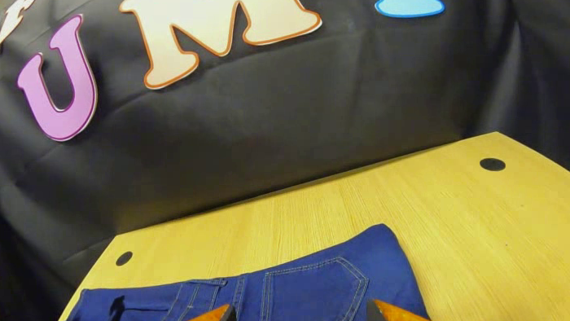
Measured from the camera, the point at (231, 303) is 280 millimeters away.
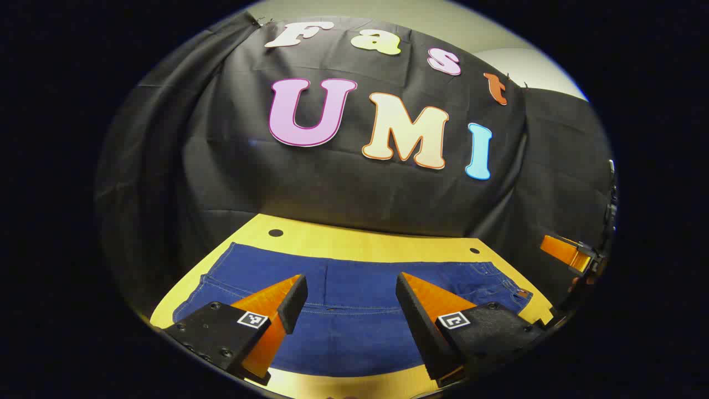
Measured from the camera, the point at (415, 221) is 620 millimeters away.
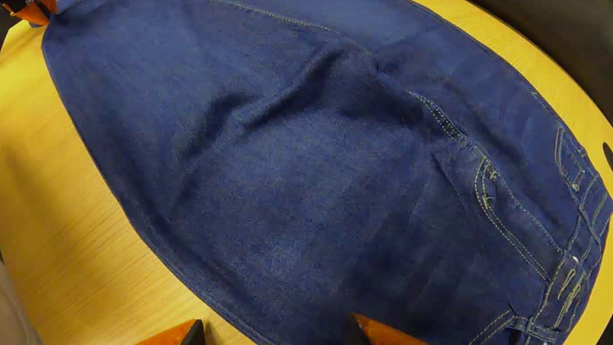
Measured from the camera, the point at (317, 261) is 147 millimeters away.
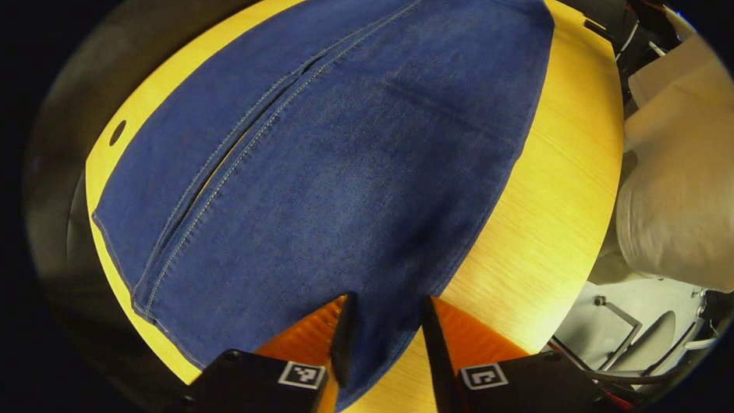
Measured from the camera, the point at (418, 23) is 184 millimeters away.
